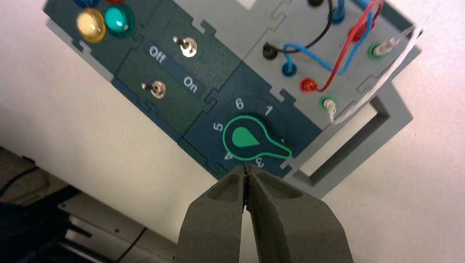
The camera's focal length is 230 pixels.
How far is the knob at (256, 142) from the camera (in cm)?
20.7
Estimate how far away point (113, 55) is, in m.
0.244
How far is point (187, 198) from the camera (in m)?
0.360
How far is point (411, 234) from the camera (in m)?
0.298
